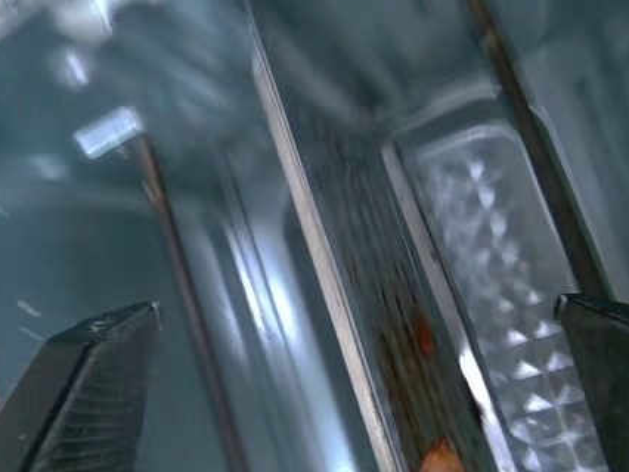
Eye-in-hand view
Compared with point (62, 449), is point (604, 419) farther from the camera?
yes
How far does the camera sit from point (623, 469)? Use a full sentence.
Looking through the camera, point (623, 469) is about 7.8 centimeters away.
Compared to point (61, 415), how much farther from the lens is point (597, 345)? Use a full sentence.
Point (597, 345) is more remote from the camera than point (61, 415) by 2.6 centimeters.
